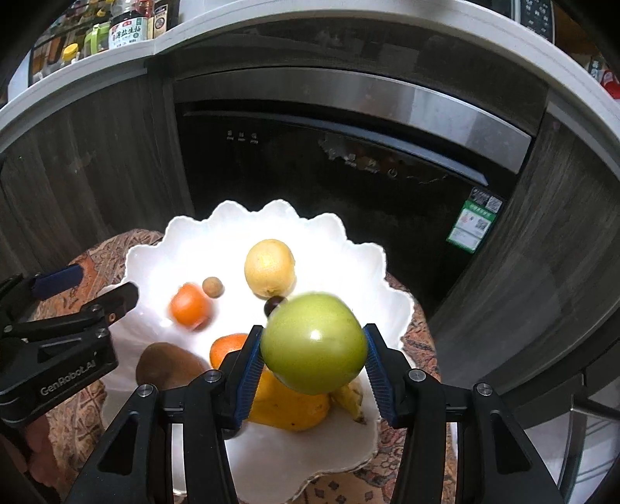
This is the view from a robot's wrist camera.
Is there a green apple in this image?

yep

The point at (x=257, y=404) closer than 6.3cm to the lens?

nope

Quick one: depth of the point at (x=312, y=278) in cm?

It's about 25.3cm away.

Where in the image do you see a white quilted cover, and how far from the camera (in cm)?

The camera can't see the white quilted cover from here.

